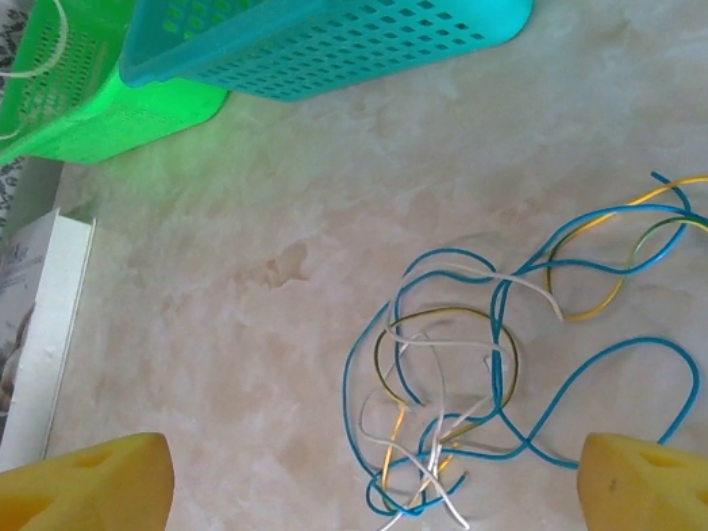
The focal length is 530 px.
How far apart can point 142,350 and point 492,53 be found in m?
0.351

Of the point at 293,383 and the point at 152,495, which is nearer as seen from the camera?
the point at 152,495

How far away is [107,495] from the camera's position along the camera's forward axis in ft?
0.242

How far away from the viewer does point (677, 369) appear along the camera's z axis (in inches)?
7.00

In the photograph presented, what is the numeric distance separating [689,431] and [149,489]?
6.61 inches

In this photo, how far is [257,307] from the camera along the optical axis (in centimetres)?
35.1

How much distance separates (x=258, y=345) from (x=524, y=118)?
20.7 cm

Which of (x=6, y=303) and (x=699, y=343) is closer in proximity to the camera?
(x=699, y=343)

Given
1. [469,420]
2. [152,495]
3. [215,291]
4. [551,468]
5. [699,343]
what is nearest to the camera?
[152,495]

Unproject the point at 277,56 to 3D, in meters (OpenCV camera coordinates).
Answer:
(-0.041, -0.113, 0.286)

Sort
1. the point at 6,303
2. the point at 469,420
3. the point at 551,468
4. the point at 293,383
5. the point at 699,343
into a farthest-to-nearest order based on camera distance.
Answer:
1. the point at 6,303
2. the point at 293,383
3. the point at 469,420
4. the point at 551,468
5. the point at 699,343

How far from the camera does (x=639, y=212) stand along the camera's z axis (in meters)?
0.199

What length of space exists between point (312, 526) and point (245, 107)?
312 mm

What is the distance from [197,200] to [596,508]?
40.6 cm

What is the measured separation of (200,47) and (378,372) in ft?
0.600

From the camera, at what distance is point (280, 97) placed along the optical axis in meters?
0.368

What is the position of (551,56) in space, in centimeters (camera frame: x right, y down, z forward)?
(9.3, -9.8, 24.3)

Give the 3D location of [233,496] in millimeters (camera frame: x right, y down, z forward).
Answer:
(-72, 138, 319)

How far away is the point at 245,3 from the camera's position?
0.372 meters

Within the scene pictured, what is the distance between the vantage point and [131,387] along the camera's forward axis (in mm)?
440

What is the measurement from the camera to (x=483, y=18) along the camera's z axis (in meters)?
0.235

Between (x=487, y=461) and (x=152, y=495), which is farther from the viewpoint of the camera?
(x=487, y=461)

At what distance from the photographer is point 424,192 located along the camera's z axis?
0.906ft
